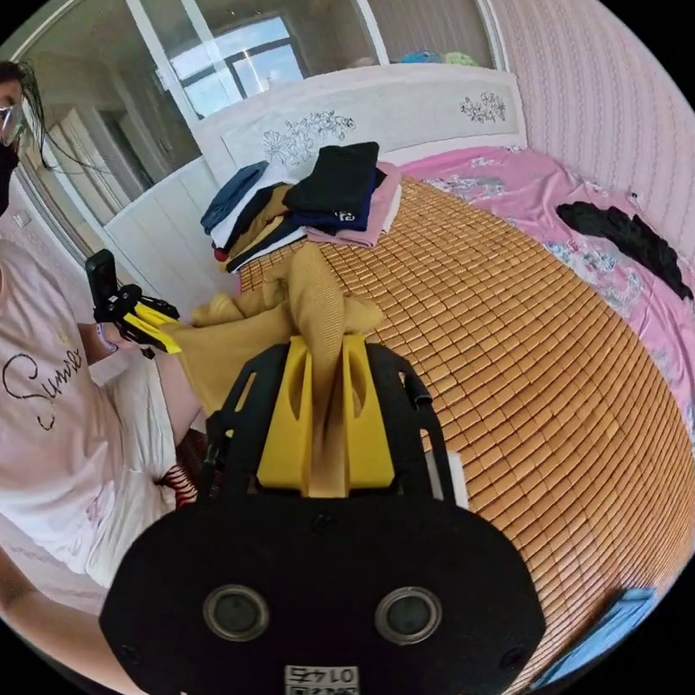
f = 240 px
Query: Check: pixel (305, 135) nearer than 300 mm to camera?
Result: nope
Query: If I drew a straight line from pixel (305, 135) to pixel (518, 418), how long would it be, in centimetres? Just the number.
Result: 126.0
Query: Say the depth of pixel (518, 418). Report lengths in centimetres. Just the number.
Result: 35.7
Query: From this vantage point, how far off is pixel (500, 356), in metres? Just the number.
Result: 0.424
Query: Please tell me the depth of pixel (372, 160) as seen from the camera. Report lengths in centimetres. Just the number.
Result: 63.0
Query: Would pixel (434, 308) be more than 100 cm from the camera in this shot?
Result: nope
